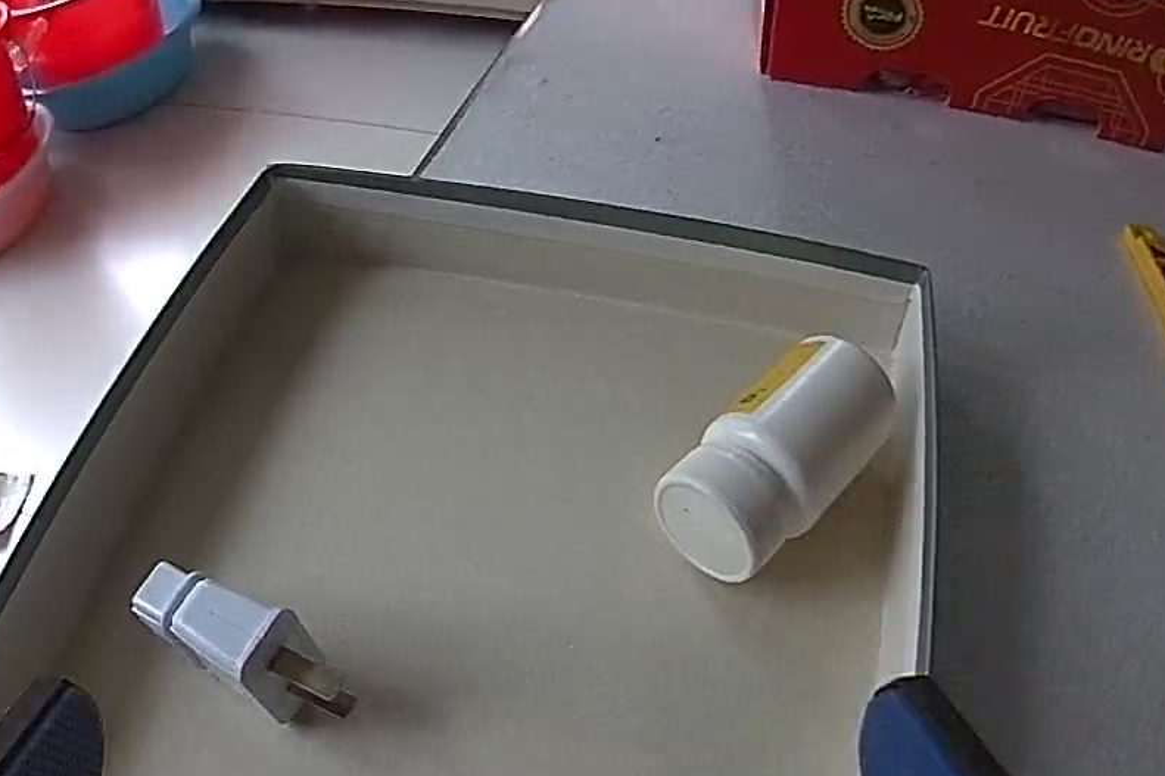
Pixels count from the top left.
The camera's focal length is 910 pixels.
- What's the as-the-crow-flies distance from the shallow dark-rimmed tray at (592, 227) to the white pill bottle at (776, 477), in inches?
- 4 inches
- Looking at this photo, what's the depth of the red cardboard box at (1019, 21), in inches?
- 12 inches
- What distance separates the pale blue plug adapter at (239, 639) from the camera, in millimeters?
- 180 millimeters
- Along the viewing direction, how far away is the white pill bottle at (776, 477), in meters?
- 0.20 meters
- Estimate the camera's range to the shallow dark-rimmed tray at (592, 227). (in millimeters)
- 258 millimeters
